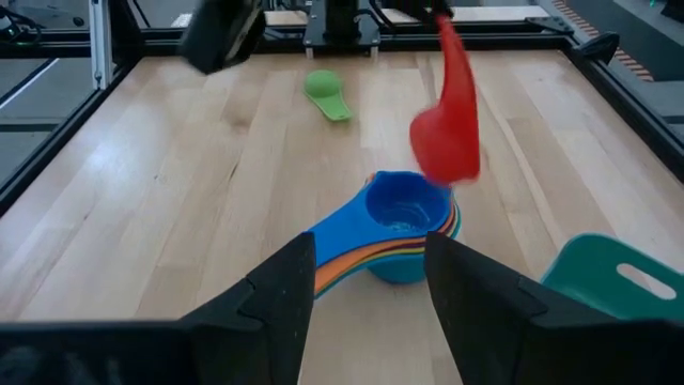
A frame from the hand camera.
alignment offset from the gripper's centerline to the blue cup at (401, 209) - 4.0 centimeters right; 6.3 centimeters down
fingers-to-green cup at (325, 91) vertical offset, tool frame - 1.5 centimeters up
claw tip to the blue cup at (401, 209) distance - 19.1 centimeters
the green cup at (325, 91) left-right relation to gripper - left
